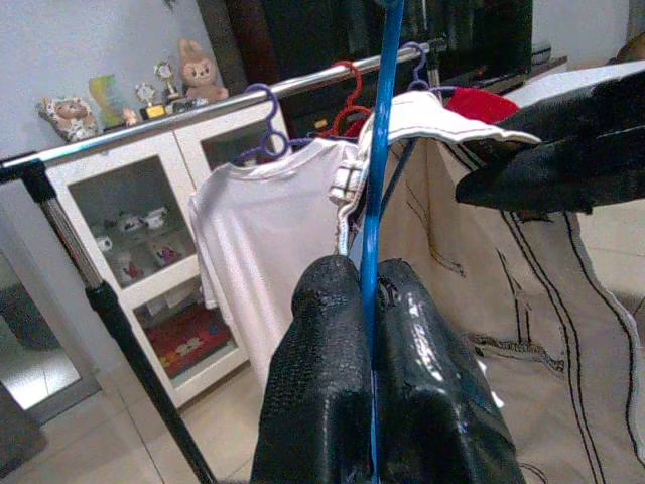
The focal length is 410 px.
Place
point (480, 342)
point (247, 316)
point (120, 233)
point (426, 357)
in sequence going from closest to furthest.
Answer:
point (426, 357)
point (480, 342)
point (247, 316)
point (120, 233)

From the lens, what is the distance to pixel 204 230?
66.4cm

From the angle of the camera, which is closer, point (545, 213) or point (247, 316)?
point (545, 213)

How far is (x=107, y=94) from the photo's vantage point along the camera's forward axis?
44.73 inches

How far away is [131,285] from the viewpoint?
108.3 cm

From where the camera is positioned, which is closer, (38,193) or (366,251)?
(366,251)

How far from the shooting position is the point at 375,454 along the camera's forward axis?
2.58 inches

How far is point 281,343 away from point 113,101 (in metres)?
1.281

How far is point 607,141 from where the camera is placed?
0.450 ft

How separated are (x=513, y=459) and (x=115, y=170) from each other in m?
1.120

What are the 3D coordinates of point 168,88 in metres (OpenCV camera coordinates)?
(-0.464, -0.439, 1.200)

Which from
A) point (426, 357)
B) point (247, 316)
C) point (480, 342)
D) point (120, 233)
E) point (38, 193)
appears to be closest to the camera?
point (426, 357)

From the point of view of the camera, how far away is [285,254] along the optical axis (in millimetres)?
681

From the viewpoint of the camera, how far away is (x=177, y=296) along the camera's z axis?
46.42 inches

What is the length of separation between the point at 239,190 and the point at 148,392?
0.329m

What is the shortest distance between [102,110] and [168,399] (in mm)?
879

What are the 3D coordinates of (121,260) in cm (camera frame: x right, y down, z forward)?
(-53.9, 5.7, 107.4)

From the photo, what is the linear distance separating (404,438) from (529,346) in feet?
0.514

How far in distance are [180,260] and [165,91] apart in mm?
498

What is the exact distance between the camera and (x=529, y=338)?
0.191 metres

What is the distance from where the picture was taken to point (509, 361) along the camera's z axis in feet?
0.665

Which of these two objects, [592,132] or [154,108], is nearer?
[592,132]

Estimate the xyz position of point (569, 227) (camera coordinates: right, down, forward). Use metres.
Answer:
(0.096, -0.005, 0.165)
